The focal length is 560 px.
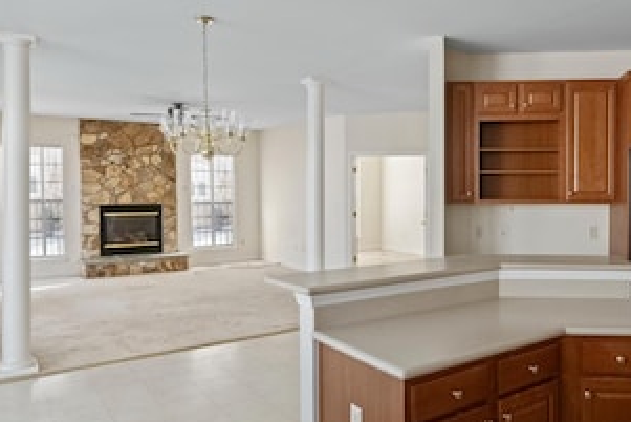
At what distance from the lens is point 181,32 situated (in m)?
4.67

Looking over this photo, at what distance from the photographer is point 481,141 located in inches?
171

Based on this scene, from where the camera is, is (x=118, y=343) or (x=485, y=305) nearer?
(x=485, y=305)

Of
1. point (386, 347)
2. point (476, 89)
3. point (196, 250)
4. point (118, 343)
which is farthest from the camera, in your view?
point (196, 250)

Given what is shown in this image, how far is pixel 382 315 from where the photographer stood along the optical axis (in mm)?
2562

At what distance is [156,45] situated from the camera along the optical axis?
16.8 feet

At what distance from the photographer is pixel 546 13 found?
11.4ft

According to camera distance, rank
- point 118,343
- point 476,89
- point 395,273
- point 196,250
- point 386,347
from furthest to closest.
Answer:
point 196,250, point 118,343, point 476,89, point 395,273, point 386,347

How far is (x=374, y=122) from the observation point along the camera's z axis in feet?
28.9

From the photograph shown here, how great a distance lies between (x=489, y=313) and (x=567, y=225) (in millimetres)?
2138

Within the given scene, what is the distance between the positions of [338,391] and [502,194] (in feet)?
8.78

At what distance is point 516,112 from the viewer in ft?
13.8

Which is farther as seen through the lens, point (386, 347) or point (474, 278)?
point (474, 278)

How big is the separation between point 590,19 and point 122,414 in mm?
4084

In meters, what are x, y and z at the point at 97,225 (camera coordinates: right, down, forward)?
(-3.45, 0.27, 10.31)

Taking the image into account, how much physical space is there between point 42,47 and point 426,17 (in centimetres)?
332

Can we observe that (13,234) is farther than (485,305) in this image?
Yes

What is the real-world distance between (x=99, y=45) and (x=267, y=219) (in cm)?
640

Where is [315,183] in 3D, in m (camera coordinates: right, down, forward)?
(0.06, -0.29, 6.40)

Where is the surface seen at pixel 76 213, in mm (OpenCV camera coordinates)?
(-3741, 62, 10249)

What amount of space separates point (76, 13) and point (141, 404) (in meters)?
2.72

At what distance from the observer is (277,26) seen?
4.38m

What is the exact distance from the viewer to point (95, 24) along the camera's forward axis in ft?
14.9
